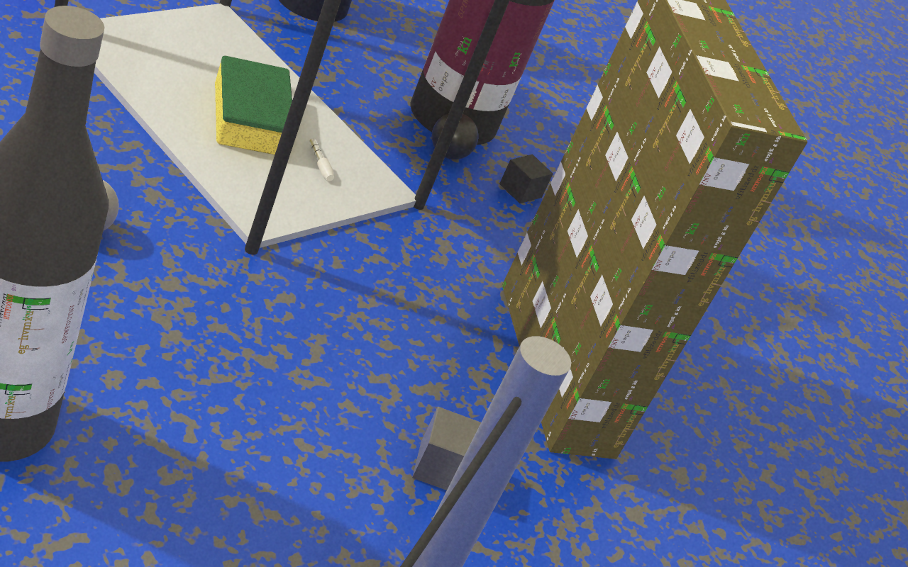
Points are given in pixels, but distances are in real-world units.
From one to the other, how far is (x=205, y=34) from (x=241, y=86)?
127 millimetres

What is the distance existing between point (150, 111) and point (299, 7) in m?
0.266

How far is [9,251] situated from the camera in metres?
0.784

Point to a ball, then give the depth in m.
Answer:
(461, 137), 1.288 m

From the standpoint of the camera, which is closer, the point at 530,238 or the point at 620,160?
the point at 620,160

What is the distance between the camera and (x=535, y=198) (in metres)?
1.312

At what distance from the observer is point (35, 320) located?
818 millimetres

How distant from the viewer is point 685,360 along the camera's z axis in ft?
3.962

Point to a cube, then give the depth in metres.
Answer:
(526, 178), 1.287 metres

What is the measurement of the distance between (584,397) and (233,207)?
12.89 inches

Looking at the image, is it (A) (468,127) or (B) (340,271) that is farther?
(A) (468,127)

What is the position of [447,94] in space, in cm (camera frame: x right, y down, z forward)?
(-0.6, -17.3, 131.4)

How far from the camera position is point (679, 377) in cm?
118.7

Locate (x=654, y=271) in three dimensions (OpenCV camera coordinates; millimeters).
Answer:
(134, -8, 956)

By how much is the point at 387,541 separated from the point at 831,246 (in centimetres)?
67.1

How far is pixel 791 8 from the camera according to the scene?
1849mm

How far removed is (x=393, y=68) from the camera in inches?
55.26

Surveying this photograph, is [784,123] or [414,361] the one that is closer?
[784,123]

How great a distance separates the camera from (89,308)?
101.7cm
